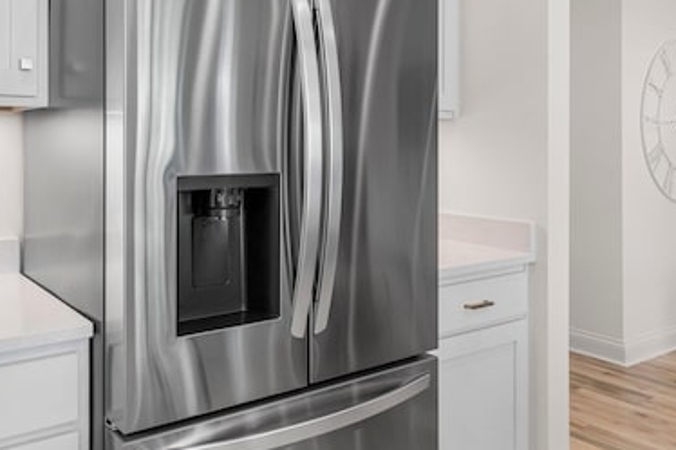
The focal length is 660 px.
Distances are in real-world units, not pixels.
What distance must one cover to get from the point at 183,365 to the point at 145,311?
0.47ft

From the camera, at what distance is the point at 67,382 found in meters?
1.32

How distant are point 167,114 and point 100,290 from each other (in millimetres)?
388

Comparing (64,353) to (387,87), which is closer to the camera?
(64,353)

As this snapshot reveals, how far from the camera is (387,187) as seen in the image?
5.54 feet

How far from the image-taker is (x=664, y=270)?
4326mm

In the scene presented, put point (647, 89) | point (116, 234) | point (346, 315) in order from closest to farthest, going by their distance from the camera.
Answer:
1. point (116, 234)
2. point (346, 315)
3. point (647, 89)

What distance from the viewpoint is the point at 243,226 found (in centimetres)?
152

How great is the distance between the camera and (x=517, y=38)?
7.68ft

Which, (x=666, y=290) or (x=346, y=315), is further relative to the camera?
(x=666, y=290)

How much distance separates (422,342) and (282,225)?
59cm

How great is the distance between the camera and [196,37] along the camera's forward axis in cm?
128

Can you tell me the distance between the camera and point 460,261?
2.20m

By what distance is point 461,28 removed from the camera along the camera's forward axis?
252 centimetres

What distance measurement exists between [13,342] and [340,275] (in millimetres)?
734

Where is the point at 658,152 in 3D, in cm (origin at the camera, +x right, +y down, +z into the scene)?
(188, -44, 419)

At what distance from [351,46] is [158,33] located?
51 cm

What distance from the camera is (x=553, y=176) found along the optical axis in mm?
2326

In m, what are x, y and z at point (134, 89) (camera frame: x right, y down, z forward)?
(-0.39, -0.26, 1.21)

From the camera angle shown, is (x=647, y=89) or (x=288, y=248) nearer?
(x=288, y=248)

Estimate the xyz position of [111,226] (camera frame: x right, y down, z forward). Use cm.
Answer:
(-45, 0, 127)

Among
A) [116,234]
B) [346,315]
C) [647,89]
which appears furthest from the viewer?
[647,89]

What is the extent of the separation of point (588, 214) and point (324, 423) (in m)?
3.00
